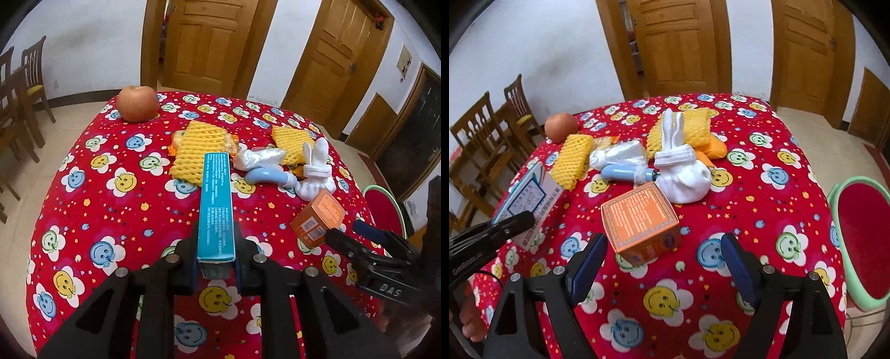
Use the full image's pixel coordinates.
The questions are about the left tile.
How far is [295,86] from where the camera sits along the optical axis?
1277mm

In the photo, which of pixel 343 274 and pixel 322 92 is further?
pixel 322 92

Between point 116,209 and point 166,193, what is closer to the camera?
point 116,209

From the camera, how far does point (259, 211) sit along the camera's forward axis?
0.192m

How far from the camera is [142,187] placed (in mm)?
179

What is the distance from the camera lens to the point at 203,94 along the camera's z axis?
1.188ft

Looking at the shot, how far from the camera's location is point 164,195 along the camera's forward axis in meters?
0.180

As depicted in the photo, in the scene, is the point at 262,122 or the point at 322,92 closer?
the point at 262,122

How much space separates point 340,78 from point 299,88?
1.990 ft

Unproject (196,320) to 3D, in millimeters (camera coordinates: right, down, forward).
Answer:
(-19, 116, 108)

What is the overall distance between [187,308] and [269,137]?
0.958ft

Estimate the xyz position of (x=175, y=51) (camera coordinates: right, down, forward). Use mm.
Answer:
(-428, -1296, 1264)

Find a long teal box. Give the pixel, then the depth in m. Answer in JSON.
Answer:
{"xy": [215, 204], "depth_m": 0.101}

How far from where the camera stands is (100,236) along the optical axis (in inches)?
5.23

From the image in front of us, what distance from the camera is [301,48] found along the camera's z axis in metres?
0.963

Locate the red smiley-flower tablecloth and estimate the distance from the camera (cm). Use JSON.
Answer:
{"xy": [109, 209], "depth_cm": 15.3}

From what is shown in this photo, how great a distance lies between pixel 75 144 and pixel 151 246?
213mm

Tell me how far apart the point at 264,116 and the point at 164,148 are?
244mm

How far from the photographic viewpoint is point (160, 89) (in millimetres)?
1545
